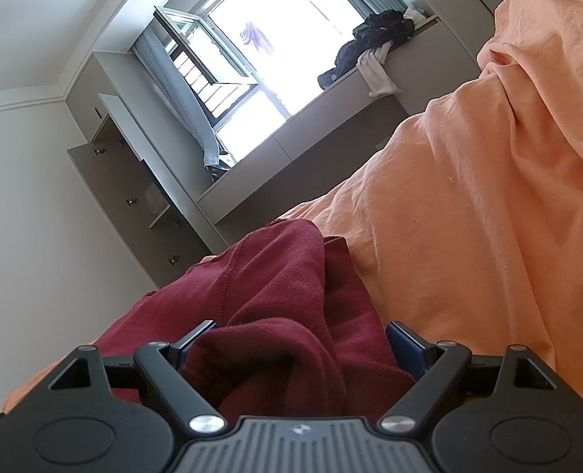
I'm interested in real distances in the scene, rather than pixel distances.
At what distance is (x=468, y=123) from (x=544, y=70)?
81 mm

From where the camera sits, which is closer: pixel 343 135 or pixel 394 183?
pixel 394 183

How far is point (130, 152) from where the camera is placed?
239.9cm

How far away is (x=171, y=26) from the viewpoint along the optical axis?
1.73 m

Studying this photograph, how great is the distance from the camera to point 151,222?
226.7cm

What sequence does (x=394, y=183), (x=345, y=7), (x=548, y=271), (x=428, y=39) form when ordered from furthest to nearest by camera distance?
(x=345, y=7), (x=428, y=39), (x=394, y=183), (x=548, y=271)

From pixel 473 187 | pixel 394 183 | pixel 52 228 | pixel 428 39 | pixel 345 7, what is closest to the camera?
pixel 473 187

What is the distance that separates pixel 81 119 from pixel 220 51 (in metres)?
1.23

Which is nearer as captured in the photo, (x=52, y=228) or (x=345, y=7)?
(x=52, y=228)

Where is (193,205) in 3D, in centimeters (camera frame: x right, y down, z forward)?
(-60.3, -19.2, 194.2)

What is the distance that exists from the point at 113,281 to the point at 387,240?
2.05 meters

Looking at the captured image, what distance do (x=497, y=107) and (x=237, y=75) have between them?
88.23 inches

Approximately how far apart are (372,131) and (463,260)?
2.04 m

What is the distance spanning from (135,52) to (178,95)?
0.69 m

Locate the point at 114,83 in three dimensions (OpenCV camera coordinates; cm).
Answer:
(-128.3, -111.5, 191.3)

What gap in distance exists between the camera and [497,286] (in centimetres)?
10.4

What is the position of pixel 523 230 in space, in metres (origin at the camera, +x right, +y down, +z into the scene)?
(0.100, -0.004, 0.115)

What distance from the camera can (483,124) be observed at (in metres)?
0.19

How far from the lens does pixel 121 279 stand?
1.89 meters

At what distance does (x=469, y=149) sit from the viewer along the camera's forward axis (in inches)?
7.18

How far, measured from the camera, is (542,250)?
101 millimetres

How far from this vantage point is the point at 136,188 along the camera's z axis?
2.30 meters

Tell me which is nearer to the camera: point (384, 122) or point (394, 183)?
point (394, 183)
